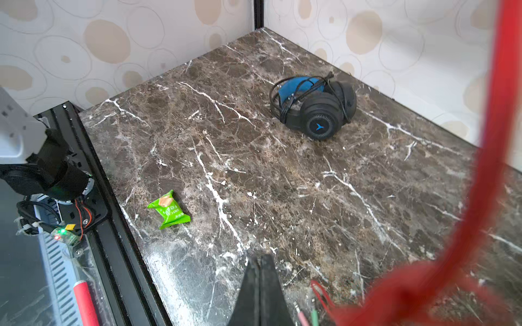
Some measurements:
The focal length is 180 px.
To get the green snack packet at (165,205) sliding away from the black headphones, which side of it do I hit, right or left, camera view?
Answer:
right
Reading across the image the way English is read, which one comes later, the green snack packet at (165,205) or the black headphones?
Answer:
the black headphones
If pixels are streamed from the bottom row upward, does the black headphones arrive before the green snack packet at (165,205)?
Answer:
no
